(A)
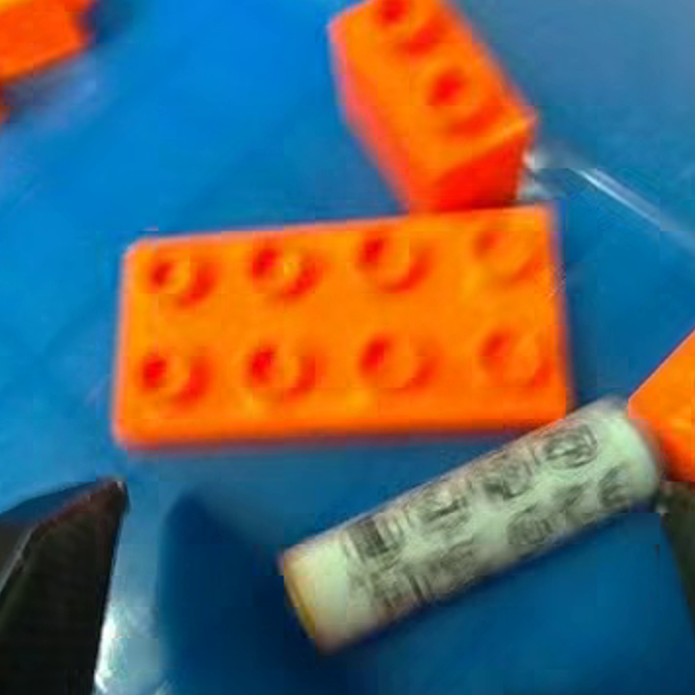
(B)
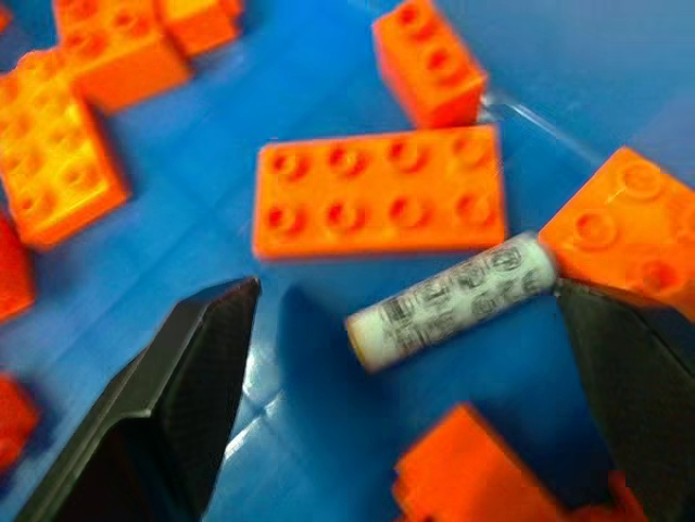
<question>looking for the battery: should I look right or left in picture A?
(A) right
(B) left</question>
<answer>(A) right</answer>
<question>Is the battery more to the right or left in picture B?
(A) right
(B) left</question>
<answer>(A) right</answer>
